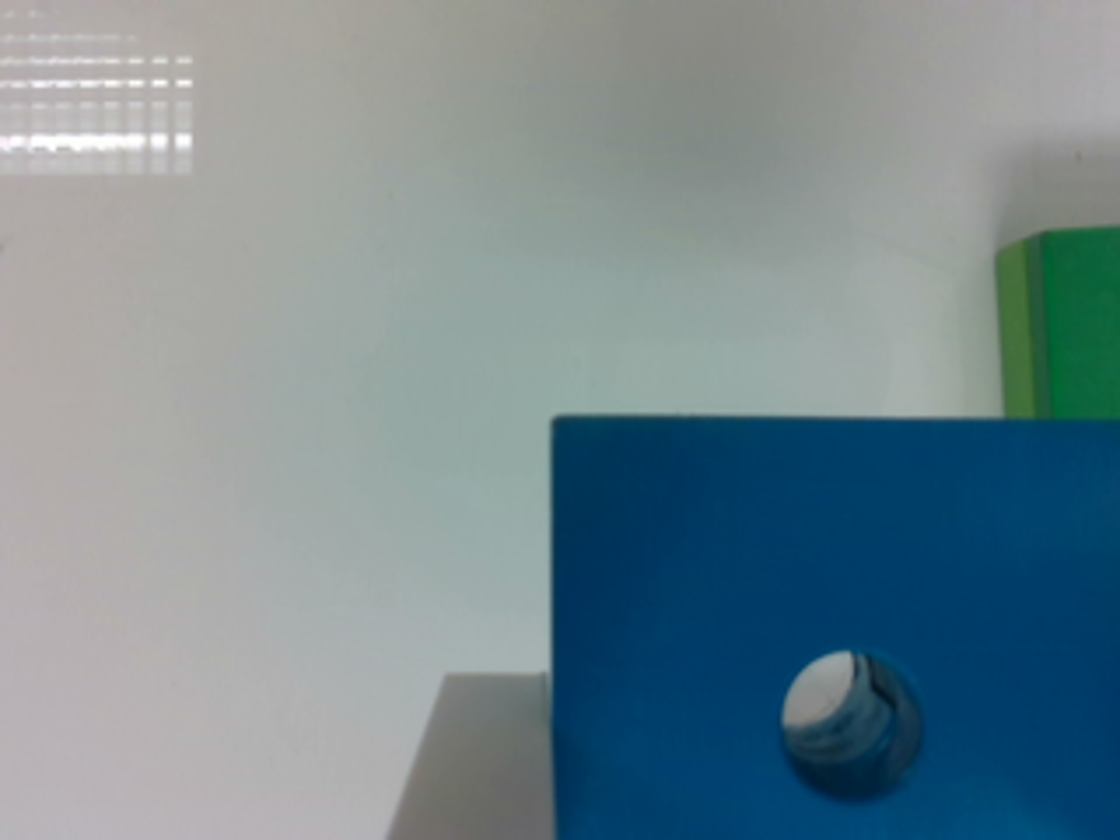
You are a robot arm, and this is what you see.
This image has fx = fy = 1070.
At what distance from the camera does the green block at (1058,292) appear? 24.4 centimetres
